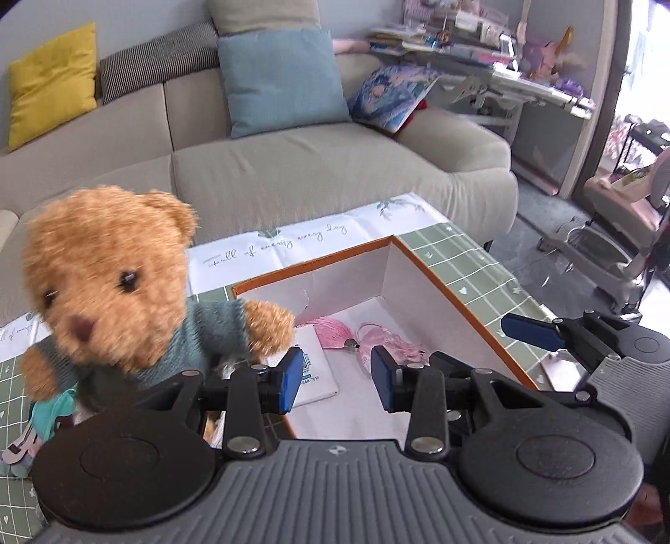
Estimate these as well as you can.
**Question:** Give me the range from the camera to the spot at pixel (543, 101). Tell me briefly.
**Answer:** I'd estimate 42.0 inches.

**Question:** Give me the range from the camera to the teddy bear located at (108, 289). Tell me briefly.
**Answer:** I'd estimate 4.6 inches.

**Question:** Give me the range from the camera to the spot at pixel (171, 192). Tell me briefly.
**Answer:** I'd estimate 27.4 inches.

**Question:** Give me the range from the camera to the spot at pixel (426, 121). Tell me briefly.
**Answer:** I'd estimate 37.5 inches.

